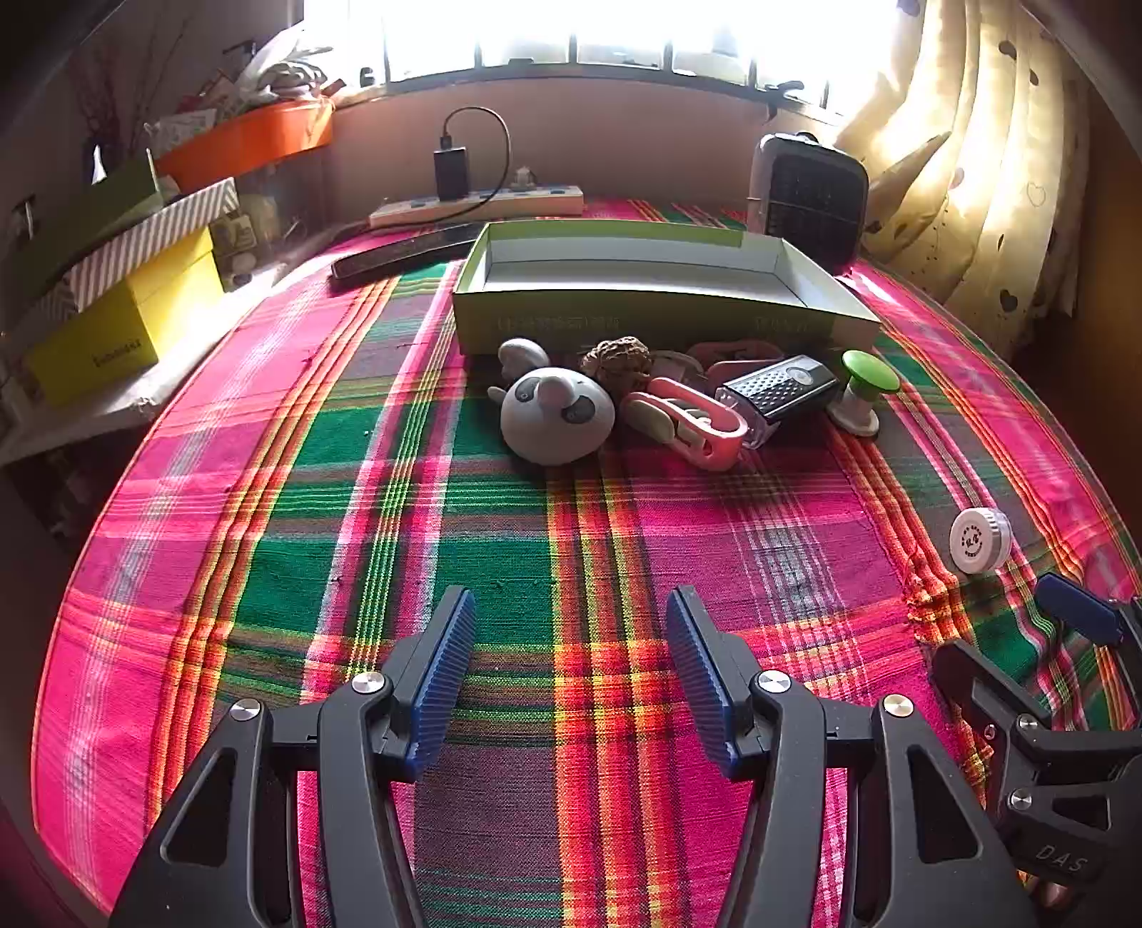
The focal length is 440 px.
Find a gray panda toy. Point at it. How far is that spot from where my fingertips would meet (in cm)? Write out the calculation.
Where the fingertips would meet: pixel (569, 600), depth ≈ 13.1 cm
Gray panda toy: pixel (557, 417), depth ≈ 15.7 cm
Forward = object depth - fingertip depth = 15.7 - 13.1 = 2.6 cm
Right of the fingertips ≈ -0.5 cm
Down from the fingertips ≈ -5.9 cm
Distance = √(forward² + right² + down²) = √(2.6² + (-0.5)² + (-5.9)²) = 6.5 cm
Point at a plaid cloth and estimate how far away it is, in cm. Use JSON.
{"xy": [400, 514], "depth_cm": 14.7}
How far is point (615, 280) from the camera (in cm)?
28.1
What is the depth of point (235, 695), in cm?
9.6
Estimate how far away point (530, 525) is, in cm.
14.5
